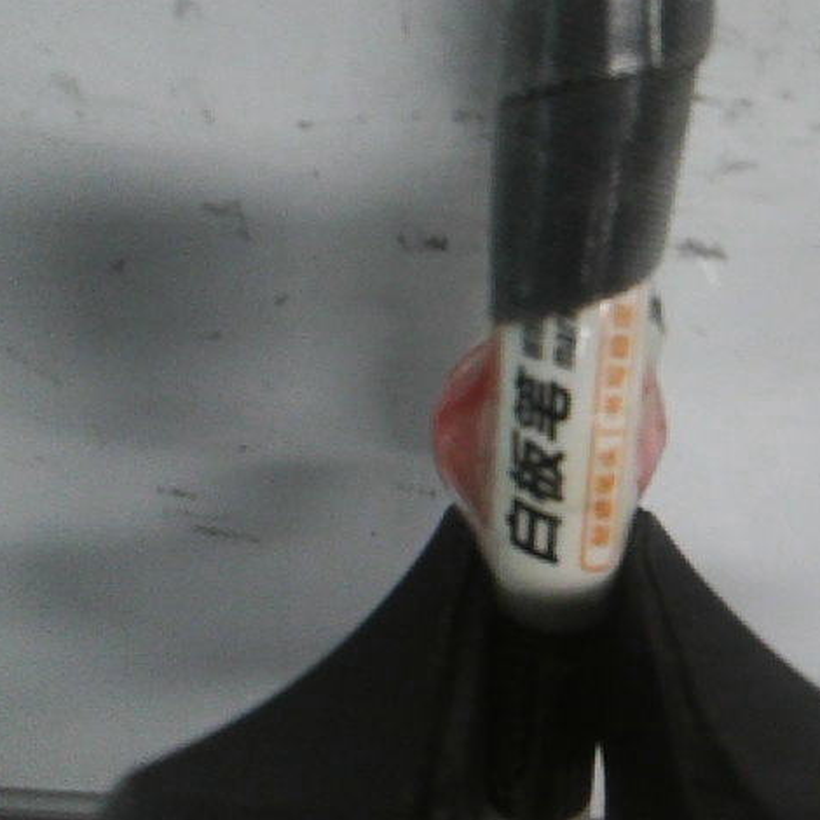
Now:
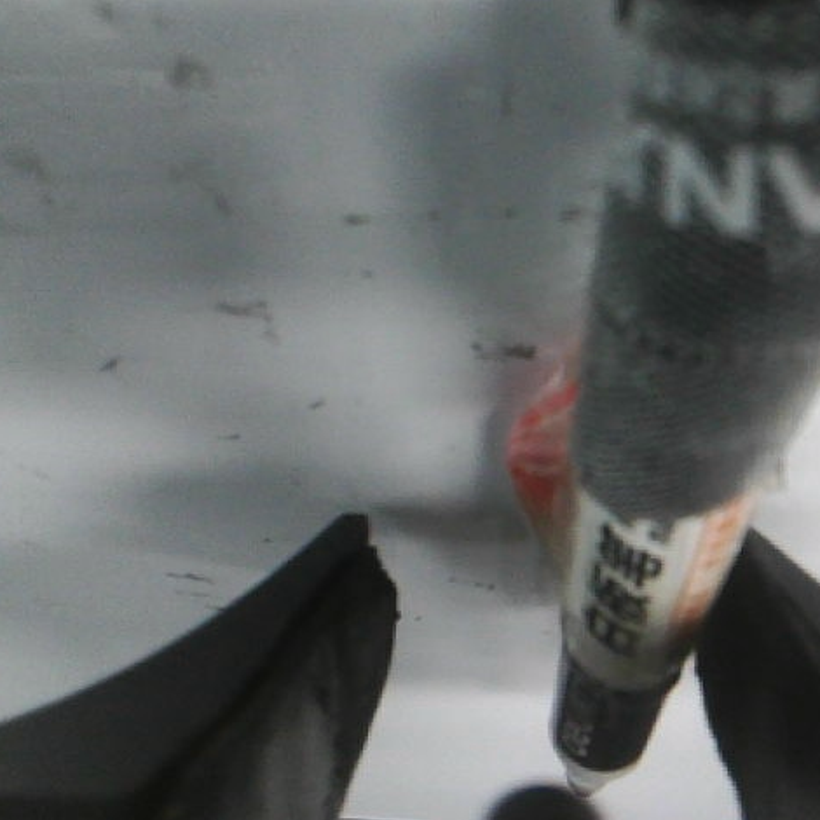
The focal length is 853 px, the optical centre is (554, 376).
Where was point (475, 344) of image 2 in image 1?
[400, 237]
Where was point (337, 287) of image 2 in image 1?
[293, 184]
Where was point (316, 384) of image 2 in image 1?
[279, 279]
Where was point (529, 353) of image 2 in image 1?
[443, 244]
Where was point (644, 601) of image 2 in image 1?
moved
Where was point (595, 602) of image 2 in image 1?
on the gripper
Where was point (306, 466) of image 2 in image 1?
[273, 364]
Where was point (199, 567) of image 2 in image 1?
[184, 483]
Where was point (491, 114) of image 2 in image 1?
[395, 34]
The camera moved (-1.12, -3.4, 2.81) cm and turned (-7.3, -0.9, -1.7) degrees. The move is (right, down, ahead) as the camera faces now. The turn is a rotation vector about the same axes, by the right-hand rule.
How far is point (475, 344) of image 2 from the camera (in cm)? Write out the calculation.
In image 1: (400, 237)
Lens distortion: small
With the camera's turn undone = (400, 237) rotated by (7.3, 0.9, 1.7) degrees = (415, 118)
Shift in y = 118 - 344 = -226 px
Pixels from centre = 118 - 376 = -258 px
Depth = (focal length * move down - pixels from centre * move ahead) / shift = (853 * (-3.4) - (-258) * 2.81) / (-226) = (-2900.2 - (-724.98)) / (-226) = -2175.22 / (-226) = 9.6 cm
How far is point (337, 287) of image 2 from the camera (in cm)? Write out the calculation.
In image 1: (293, 184)
Lens distortion: small
With the camera's turn undone = (293, 184) rotated by (7.3, 0.9, 1.7) degrees = (305, 59)
Shift in y = 59 - 287 = -228 px
Pixels from centre = 59 - 376 = -317 px
Depth = (focal length * move down - pixels from centre * move ahead) / shift = (853 * (-3.4) - (-317) * 2.81) / (-228) = (-2900.2 - (-890.77)) / (-228) = -2009.43 / (-228) = 8.8 cm
